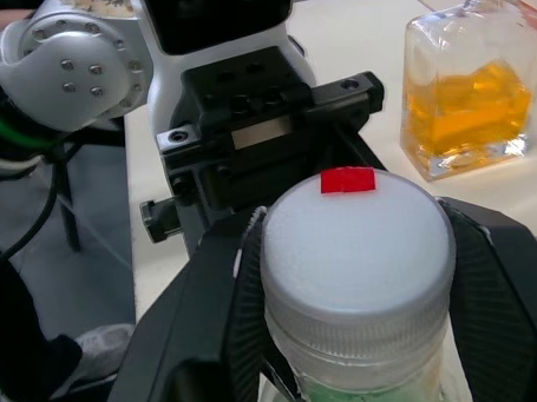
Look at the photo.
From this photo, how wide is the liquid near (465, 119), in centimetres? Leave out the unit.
9.5
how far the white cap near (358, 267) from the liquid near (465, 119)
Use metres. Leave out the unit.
0.300
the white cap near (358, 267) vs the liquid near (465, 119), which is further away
liquid
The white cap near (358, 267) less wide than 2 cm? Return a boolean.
False
